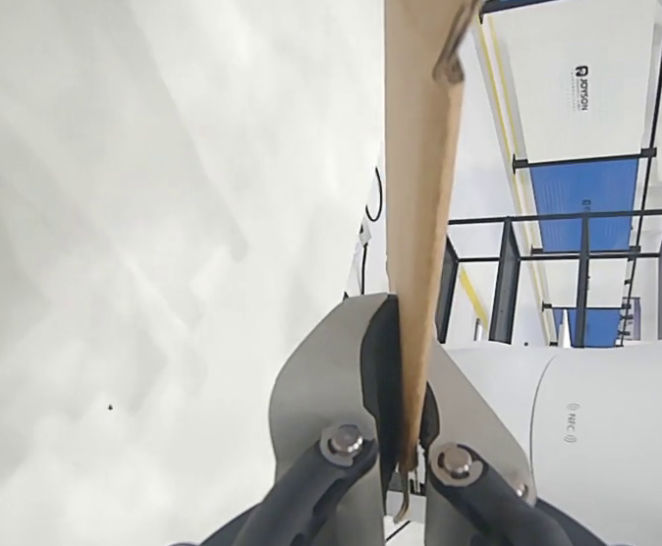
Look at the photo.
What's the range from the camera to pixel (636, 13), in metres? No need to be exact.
approx. 2.8 m
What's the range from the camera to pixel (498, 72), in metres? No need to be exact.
approx. 3.4 m
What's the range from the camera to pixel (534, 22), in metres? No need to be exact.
approx. 3.1 m
